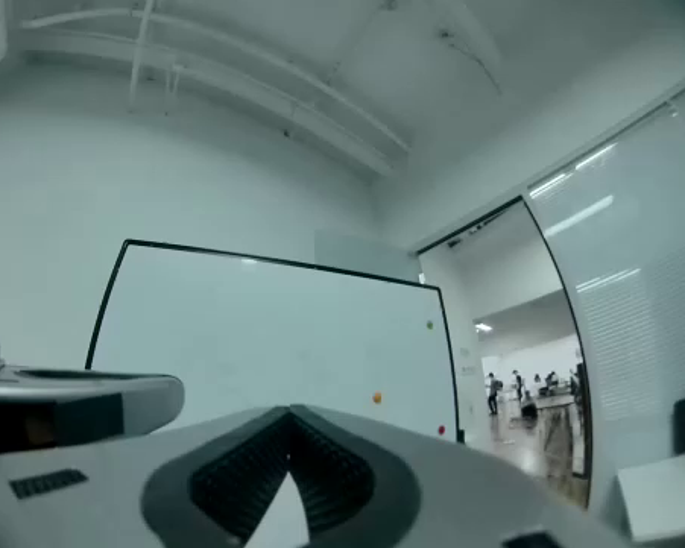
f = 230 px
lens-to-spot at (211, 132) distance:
140 centimeters.
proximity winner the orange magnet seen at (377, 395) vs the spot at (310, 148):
The orange magnet seen at (377, 395).
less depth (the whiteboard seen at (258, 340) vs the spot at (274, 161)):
The whiteboard seen at (258, 340).
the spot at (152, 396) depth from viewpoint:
8 centimeters.
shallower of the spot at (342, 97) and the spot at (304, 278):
The spot at (304, 278).
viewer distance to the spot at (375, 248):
177 centimeters.
